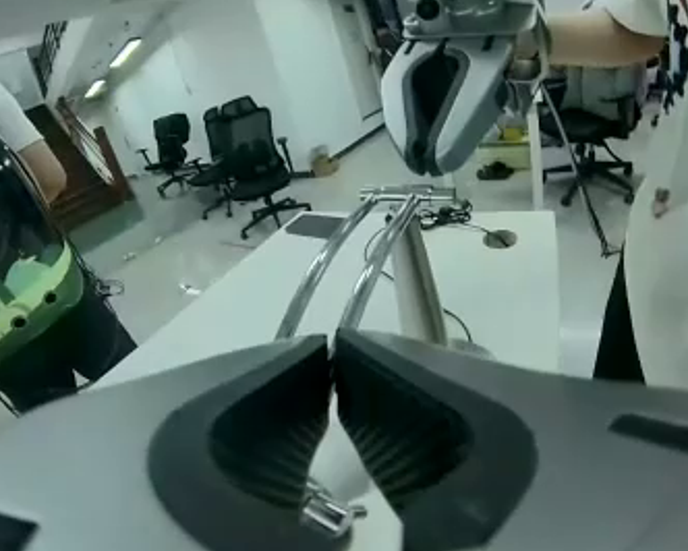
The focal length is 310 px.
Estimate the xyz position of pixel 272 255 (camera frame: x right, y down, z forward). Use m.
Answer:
(-0.152, -0.038, 0.660)

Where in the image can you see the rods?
[365, 280]

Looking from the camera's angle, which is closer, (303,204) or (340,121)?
(303,204)

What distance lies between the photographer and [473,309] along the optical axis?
0.40 m

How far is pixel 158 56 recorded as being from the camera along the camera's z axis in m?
3.46

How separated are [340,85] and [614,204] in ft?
11.92

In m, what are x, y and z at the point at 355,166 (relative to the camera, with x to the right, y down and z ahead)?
(0.144, -1.286, 3.559)

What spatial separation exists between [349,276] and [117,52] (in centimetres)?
549.9

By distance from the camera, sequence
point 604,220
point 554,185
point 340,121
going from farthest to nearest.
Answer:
point 340,121
point 554,185
point 604,220

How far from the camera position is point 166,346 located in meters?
0.50

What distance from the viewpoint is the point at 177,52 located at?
3.28 meters

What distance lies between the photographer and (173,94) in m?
3.81

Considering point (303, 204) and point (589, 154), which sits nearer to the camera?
point (589, 154)

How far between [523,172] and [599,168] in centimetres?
60.1

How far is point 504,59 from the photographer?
0.14 meters

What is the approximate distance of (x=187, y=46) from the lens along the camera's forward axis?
10.325 ft

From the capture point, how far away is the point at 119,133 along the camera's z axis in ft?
13.88

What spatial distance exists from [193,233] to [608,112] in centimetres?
375.8
